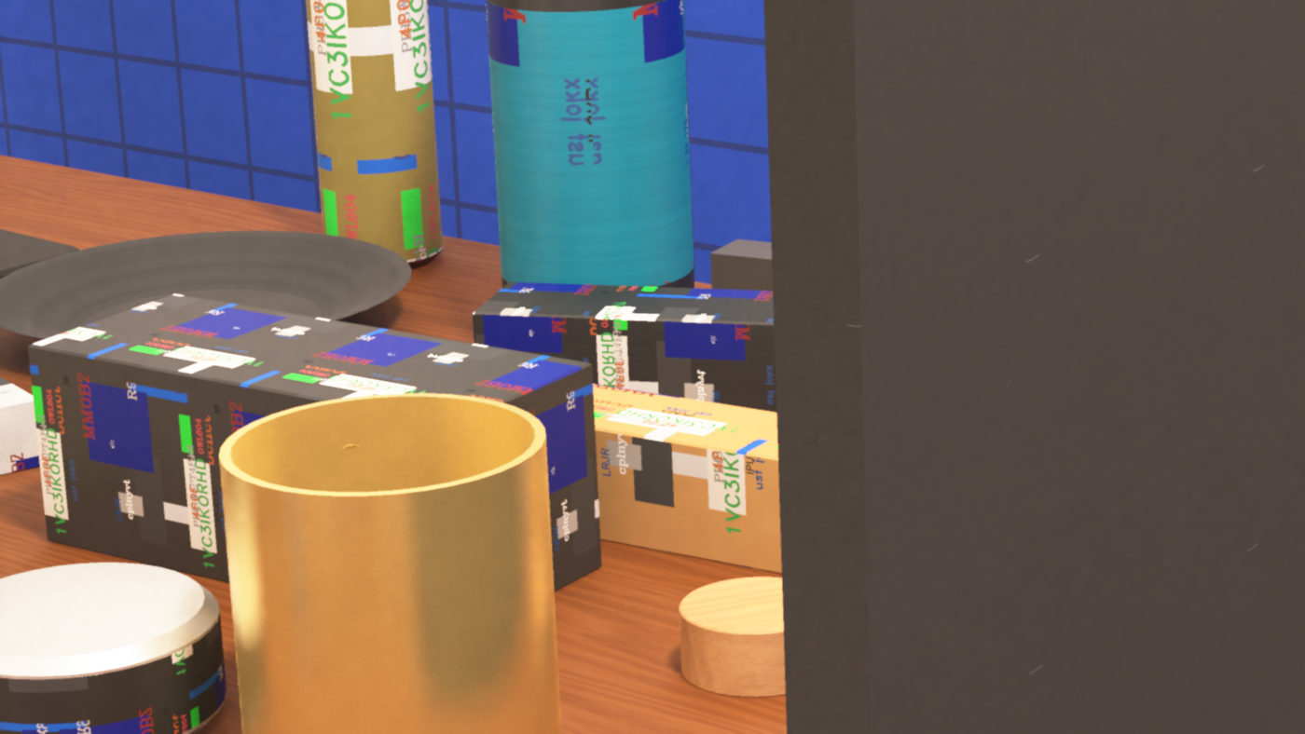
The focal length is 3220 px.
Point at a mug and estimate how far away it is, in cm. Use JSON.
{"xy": [392, 568], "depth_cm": 86.9}
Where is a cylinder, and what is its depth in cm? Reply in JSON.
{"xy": [734, 637], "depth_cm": 94.9}
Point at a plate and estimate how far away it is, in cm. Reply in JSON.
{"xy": [203, 272], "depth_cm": 141.5}
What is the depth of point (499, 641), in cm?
88.9
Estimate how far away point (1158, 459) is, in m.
0.667
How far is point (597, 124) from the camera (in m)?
1.219
